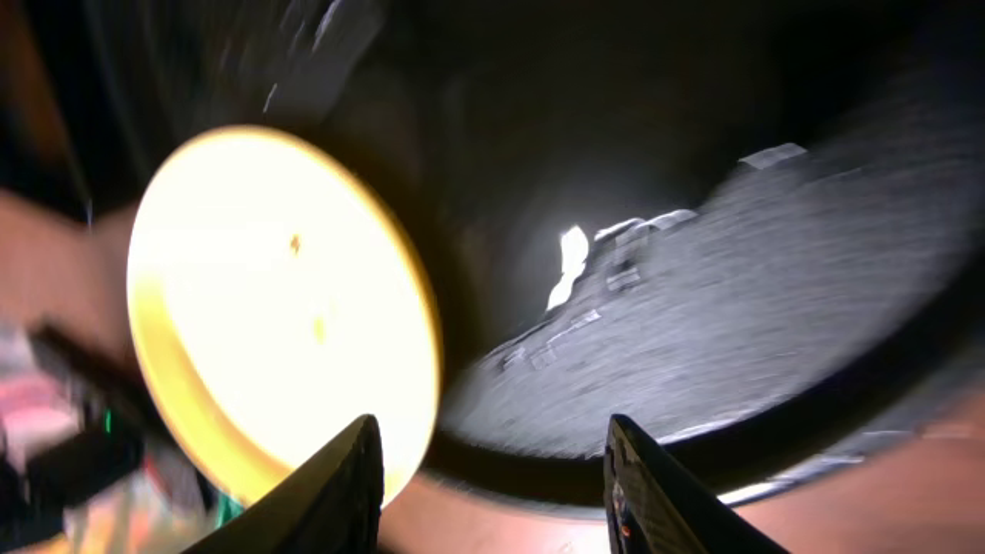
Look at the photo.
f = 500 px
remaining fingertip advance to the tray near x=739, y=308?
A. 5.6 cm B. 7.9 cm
A. 5.6 cm
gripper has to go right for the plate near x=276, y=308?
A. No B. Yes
A. No
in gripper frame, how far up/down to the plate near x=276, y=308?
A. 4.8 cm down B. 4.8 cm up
A. 4.8 cm down
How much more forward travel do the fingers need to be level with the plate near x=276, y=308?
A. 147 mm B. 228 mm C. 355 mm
A. 147 mm
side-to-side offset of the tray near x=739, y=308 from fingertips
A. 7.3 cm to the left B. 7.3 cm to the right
B. 7.3 cm to the right
